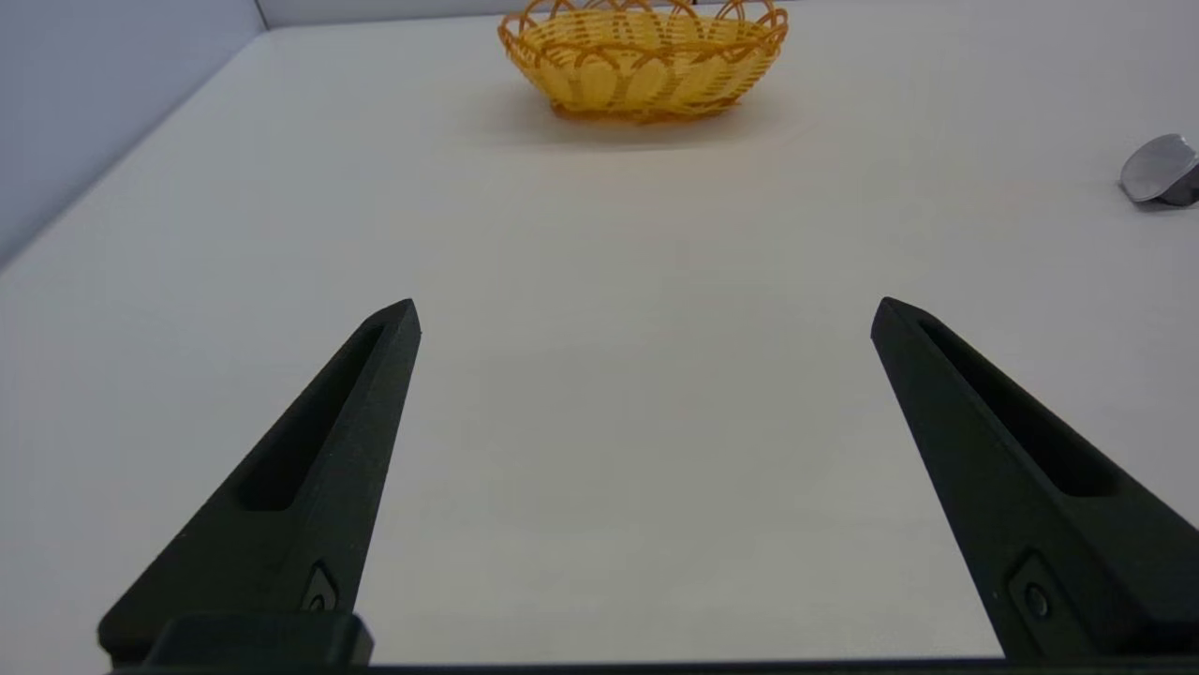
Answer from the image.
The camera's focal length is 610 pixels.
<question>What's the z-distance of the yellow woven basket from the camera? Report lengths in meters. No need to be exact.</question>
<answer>Somewhere near 0.35m.</answer>
